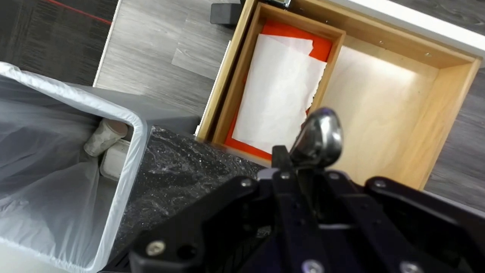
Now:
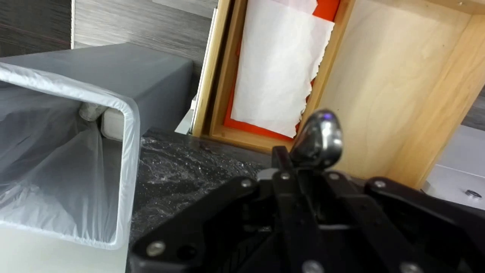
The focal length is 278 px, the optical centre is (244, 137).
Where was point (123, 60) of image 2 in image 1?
[138, 101]
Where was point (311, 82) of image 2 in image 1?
[306, 110]
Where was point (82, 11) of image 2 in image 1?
[108, 66]
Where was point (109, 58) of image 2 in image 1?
[126, 97]
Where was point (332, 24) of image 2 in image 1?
[325, 63]
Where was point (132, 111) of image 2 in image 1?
[142, 125]
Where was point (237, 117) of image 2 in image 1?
[238, 137]
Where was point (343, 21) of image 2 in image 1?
[332, 61]
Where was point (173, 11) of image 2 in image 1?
[188, 73]
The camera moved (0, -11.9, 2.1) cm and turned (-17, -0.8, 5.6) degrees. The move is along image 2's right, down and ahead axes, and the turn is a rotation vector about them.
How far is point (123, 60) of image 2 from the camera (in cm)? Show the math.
In image 1: (138, 101)
Lens distortion: small
With the camera's turn undone = (138, 101) rotated by (17, 0.8, -5.6) degrees = (126, 23)
Disparity in y = 23 - 60 = -37 px
Pixels from centre = 23 - 137 = -114 px
Depth = (focal length * move down - pixels from centre * move ahead) / disparity = (278 * (-11.9) - (-114) * 2.1) / (-37) = (-3308.2 - (-239.4)) / (-37) = -3068.8 / (-37) = 82.9 cm
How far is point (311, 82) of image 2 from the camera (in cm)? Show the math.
In image 1: (306, 110)
Lens distortion: small
With the camera's turn undone = (306, 110) rotated by (17, 0.8, -5.6) degrees = (308, 15)
Disparity in y = 15 - 82 = -67 px
Pixels from centre = 15 - 137 = -122 px
Depth = (focal length * move down - pixels from centre * move ahead) / disparity = (278 * (-11.9) - (-122) * 2.1) / (-67) = (-3308.2 - (-256.2)) / (-67) = -3052 / (-67) = 45.6 cm
